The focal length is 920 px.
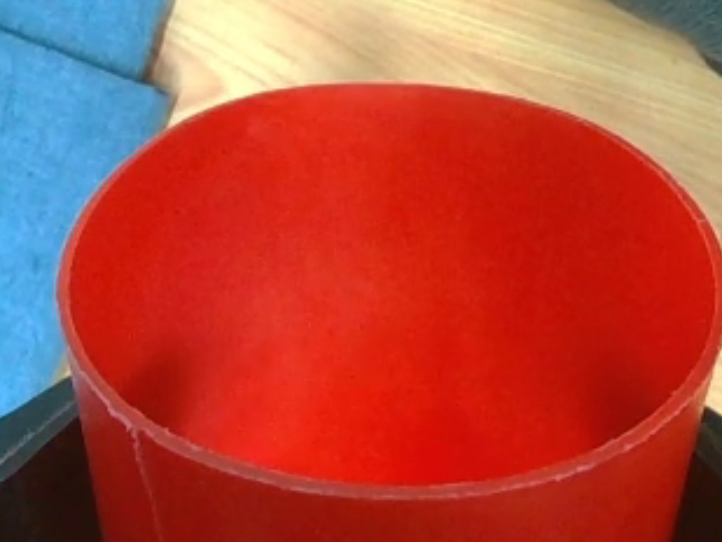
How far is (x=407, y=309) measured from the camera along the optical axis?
15.1cm

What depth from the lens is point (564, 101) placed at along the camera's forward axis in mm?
268

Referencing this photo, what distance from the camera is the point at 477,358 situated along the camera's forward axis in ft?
0.500

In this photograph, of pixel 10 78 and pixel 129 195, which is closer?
pixel 129 195

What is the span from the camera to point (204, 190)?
130mm

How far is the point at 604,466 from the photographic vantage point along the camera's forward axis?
0.264 feet

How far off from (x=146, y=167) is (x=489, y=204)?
0.052 m

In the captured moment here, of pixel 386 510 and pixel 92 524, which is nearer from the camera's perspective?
pixel 386 510

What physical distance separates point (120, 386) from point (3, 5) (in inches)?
6.56

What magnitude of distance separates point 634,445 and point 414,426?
81 mm

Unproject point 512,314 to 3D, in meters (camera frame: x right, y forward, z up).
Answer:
(0.024, 0.145, -0.007)

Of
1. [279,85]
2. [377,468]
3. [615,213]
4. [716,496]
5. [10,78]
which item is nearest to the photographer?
[716,496]

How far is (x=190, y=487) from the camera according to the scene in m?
0.082

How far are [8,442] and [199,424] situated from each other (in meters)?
0.040

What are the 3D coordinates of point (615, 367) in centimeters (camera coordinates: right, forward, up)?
(3.7, 13.0, -1.4)

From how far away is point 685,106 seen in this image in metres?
0.268

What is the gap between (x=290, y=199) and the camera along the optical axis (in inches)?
5.53

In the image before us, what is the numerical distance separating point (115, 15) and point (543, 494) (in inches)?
8.15

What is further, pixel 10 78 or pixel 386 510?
pixel 10 78

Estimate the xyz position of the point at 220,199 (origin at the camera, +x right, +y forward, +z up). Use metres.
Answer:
(-0.020, 0.133, 0.010)

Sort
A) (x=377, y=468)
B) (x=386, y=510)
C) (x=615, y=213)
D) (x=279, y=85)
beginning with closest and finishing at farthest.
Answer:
(x=386, y=510) < (x=615, y=213) < (x=377, y=468) < (x=279, y=85)

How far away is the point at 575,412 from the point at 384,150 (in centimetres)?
5.0

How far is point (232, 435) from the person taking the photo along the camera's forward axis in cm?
14.8
